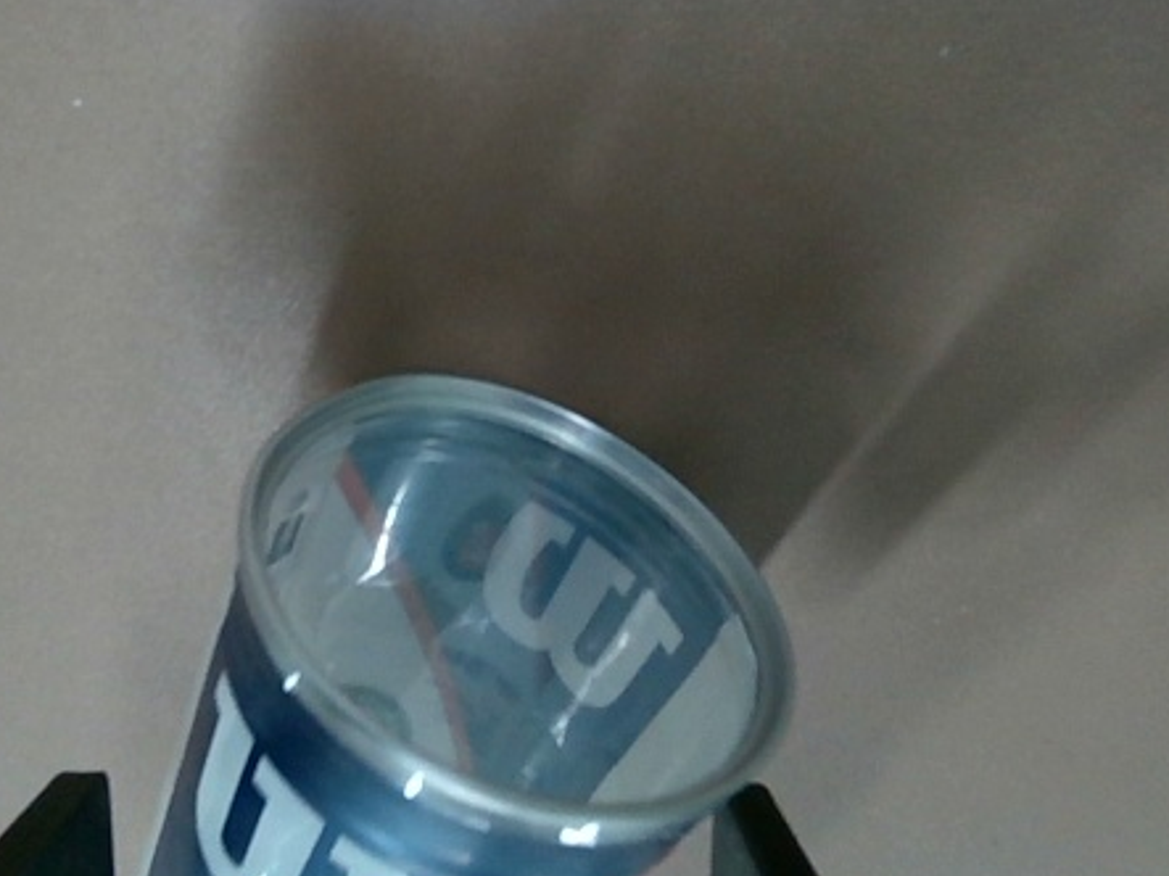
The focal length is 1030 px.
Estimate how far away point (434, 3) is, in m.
0.132
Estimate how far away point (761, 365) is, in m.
0.152
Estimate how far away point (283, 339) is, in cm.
16.4
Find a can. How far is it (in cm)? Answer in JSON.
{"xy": [502, 660], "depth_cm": 15.9}
